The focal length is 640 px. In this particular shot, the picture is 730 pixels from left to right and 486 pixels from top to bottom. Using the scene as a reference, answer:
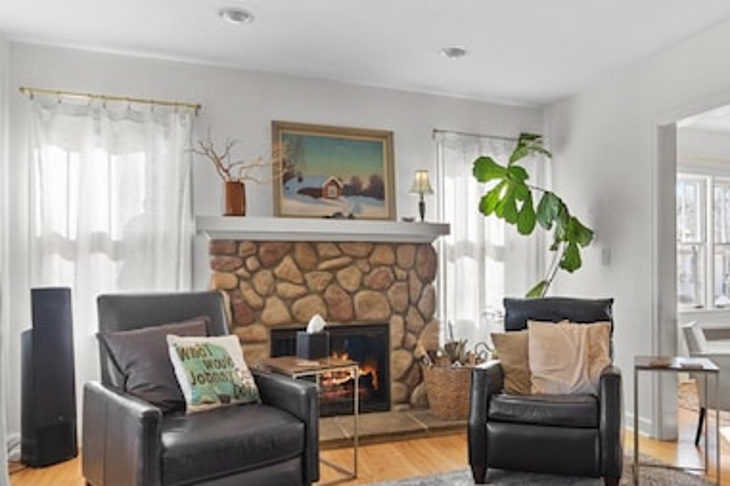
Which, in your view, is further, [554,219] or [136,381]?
[554,219]

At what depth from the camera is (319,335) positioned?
3533 mm

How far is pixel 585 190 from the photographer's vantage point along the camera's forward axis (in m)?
4.88

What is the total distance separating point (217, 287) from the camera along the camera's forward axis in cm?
436

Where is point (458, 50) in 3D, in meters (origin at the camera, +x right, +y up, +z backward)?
(0.62, 1.24, -4.17)

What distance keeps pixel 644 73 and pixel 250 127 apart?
2753 millimetres

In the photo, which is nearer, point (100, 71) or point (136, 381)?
point (136, 381)

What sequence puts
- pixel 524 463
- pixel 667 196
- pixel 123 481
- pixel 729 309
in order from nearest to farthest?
1. pixel 123 481
2. pixel 524 463
3. pixel 667 196
4. pixel 729 309

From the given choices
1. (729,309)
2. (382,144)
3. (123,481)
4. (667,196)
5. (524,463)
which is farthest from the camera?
(729,309)

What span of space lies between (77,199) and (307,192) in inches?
57.0

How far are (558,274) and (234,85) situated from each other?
2.91 m

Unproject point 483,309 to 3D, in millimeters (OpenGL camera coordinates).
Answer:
(985, -544, -5173)

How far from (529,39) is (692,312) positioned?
3.68 metres

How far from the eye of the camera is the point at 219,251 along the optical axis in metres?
4.41

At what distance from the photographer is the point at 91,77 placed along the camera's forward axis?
438cm

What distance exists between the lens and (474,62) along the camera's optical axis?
173 inches

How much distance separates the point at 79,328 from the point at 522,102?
3.71 metres

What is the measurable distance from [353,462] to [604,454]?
147 centimetres

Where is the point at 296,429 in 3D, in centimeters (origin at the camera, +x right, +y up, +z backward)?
(-29, -82, -285)

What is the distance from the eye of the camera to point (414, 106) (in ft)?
16.7

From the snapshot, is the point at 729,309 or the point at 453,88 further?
the point at 729,309

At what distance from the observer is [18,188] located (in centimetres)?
424

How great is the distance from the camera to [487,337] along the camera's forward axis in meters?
5.16
